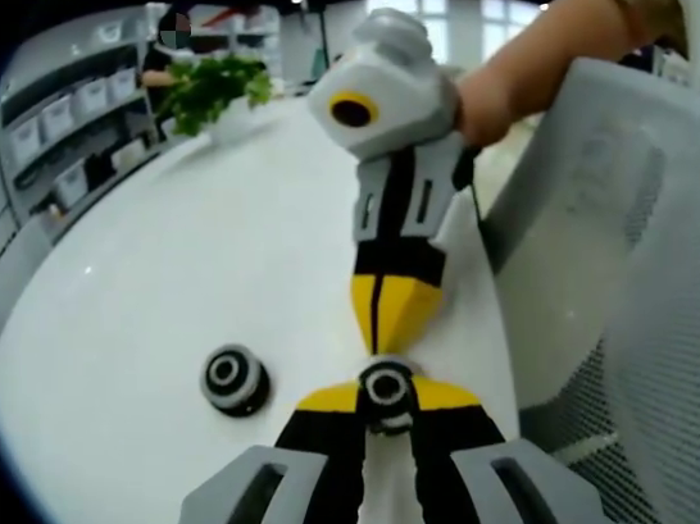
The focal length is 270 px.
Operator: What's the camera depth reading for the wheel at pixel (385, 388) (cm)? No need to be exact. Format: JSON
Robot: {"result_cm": 12}
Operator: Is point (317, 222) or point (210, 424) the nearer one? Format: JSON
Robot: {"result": "point (210, 424)"}
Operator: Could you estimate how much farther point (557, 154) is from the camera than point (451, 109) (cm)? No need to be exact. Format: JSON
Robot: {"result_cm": 3}
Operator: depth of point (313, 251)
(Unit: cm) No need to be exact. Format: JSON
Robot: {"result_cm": 24}
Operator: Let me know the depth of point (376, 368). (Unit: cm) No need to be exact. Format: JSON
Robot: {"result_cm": 13}
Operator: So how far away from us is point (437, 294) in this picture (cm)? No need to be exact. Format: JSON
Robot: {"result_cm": 14}
